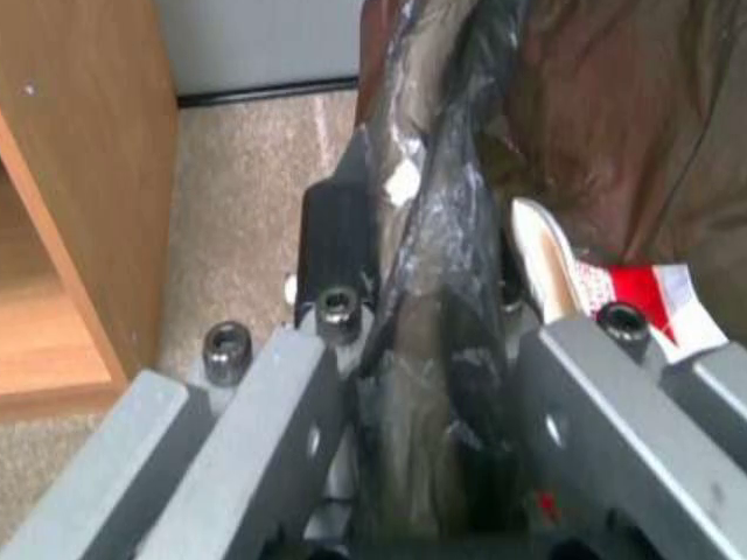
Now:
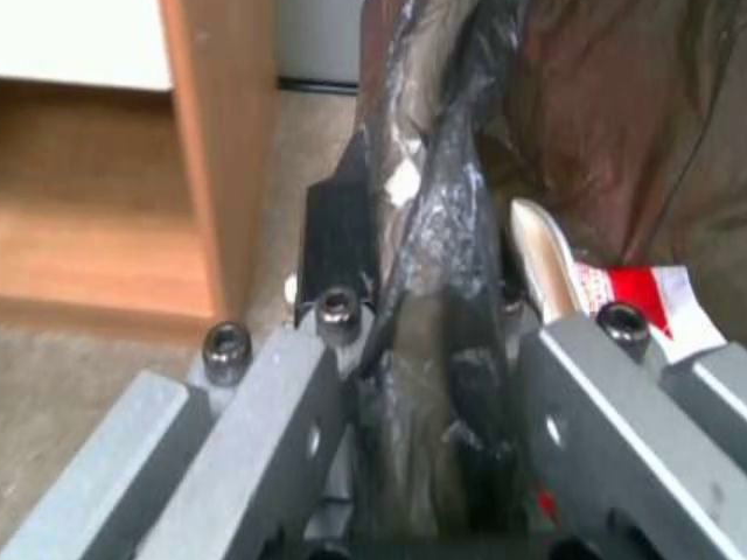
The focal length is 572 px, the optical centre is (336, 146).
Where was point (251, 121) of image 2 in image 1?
[135, 156]
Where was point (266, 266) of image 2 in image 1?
[176, 304]
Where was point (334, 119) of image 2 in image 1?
[239, 129]
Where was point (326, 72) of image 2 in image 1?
[225, 82]
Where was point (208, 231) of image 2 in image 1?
[79, 290]
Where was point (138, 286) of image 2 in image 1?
[27, 363]
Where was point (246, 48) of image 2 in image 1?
[114, 80]
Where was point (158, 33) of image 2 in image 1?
out of view
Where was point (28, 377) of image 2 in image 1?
out of view
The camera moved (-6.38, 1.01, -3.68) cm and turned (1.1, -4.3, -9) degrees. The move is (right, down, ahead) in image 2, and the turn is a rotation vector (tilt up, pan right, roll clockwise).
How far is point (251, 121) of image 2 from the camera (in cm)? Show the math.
In image 1: (135, 156)
Lens distortion: small
Corrected for the turn = (135, 156) rotated by (-1.1, 4.3, 9) degrees = (182, 139)
Parallax in x = 182 - 251 = -69 px
Pixels from centre = 182 - 336 = -154 px
Depth = (focal length * move right - pixels from centre * move ahead) / parallax = (572 * (-6.38) - (-154) * (-3.68)) / (-69) = (-3649.36 - 566.72) / (-69) = -4216.08 / (-69) = 61.1 cm
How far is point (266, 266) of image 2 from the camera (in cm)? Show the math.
In image 1: (176, 304)
Lens distortion: small, but non-square pixels can throw off triangulation
Depth ≈ 64.6 cm
